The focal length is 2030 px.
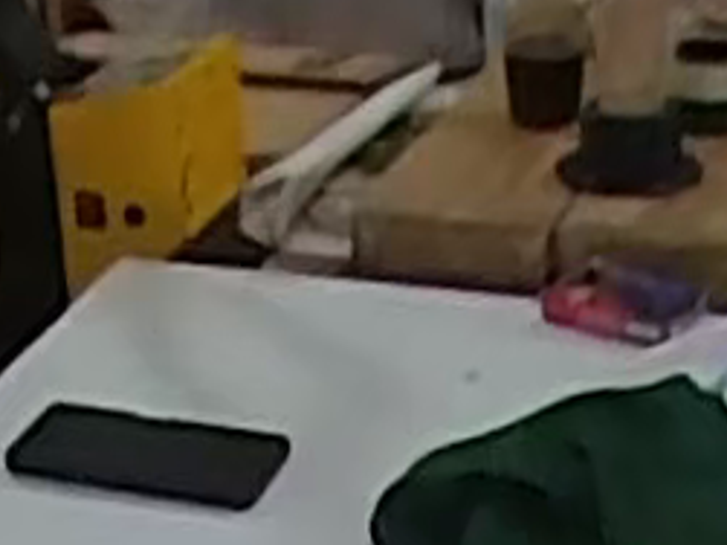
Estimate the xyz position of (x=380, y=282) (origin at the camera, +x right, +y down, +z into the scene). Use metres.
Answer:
(0.012, 0.007, 1.371)

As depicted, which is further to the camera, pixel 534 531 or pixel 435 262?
pixel 435 262

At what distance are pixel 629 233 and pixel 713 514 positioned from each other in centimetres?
42.5

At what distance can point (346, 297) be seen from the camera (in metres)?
1.360

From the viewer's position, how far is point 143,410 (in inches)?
50.13

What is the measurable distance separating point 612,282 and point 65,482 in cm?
38.0

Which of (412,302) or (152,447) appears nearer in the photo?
(152,447)

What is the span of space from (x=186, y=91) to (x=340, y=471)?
0.430m

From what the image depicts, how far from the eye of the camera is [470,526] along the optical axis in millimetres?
1045

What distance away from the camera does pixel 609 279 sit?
1325 mm

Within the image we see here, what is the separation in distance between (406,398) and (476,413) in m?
0.052

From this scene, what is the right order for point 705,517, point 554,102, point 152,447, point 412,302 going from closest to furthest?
1. point 705,517
2. point 152,447
3. point 412,302
4. point 554,102

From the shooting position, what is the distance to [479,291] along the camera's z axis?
139.1 cm

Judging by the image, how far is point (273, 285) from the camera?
136.8 centimetres

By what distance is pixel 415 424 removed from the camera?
4.387 ft

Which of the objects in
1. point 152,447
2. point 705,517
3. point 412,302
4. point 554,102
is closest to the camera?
point 705,517

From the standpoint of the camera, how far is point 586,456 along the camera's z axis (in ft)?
3.495

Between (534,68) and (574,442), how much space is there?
49.9 centimetres

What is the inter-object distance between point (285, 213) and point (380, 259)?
1.035ft

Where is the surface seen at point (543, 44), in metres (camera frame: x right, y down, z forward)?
(0.134, -0.170, 1.538)

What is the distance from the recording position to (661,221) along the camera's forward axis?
55.06 inches

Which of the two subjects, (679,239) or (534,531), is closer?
(534,531)

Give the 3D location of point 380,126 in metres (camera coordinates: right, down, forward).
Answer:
(0.015, -0.126, 1.763)
